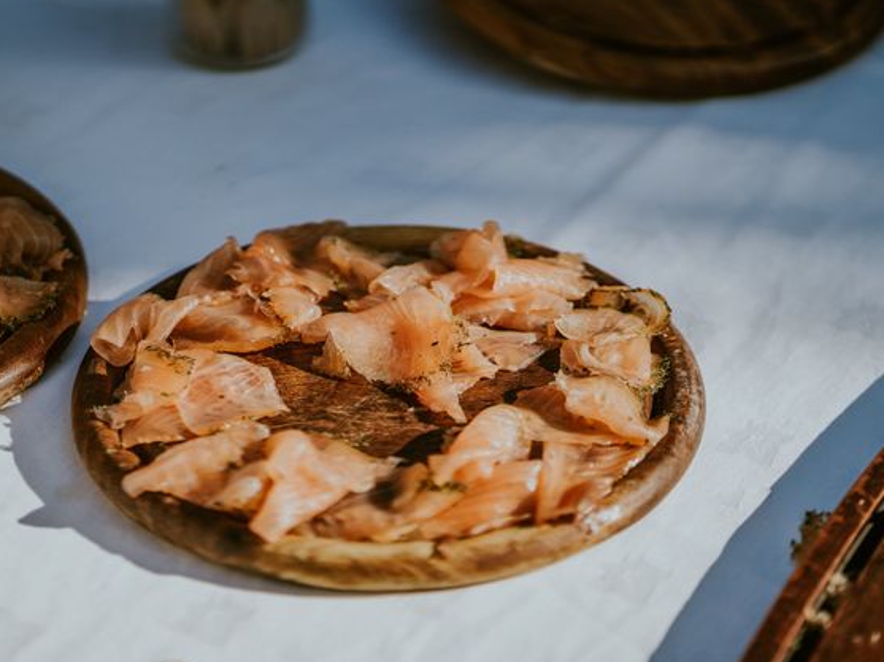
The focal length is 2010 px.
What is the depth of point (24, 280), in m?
1.083
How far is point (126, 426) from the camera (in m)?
0.989
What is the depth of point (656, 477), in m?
0.968
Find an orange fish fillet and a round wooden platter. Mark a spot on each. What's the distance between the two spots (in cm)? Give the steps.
Orange fish fillet: pixel (197, 464), depth: about 95.4 cm
Round wooden platter: pixel (402, 440), depth: about 98.9 cm
Gap across the image: about 9.8 cm
Depth gap = 98.9 - 95.4 = 3.5 cm
Straight-line distance = sqrt(gap across the image^2 + depth gap^2) = sqrt(9.8^2 + 3.5^2) = 10.4 cm
